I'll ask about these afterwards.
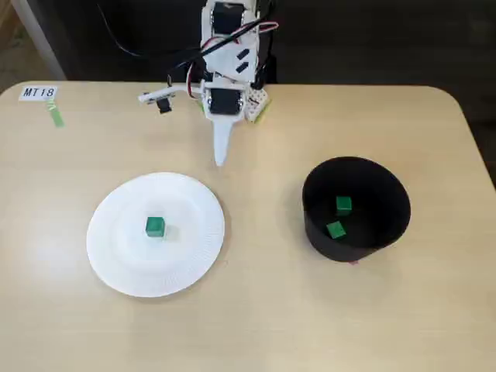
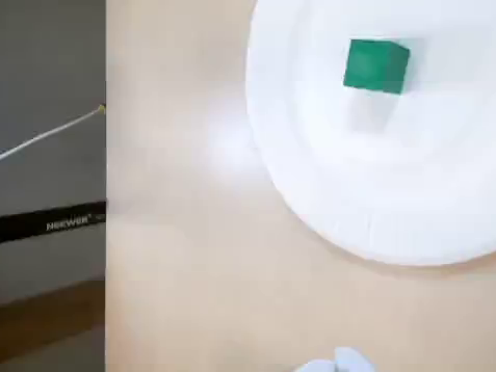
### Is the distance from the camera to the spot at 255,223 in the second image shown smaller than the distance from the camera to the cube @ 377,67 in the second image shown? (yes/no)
no

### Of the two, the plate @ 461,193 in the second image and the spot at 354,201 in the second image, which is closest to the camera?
Going with the plate @ 461,193 in the second image.

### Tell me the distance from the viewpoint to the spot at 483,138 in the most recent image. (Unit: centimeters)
I'd estimate 16.0 centimeters.

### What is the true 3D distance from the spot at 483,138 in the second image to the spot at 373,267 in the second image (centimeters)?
It comes to 8.7 centimeters.

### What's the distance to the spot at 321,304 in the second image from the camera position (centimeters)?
Approximately 23.7 centimeters.

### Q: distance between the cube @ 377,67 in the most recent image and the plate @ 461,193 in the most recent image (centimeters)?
Roughly 6.9 centimeters.

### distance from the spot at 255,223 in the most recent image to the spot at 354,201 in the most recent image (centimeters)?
About 9.0 centimeters.

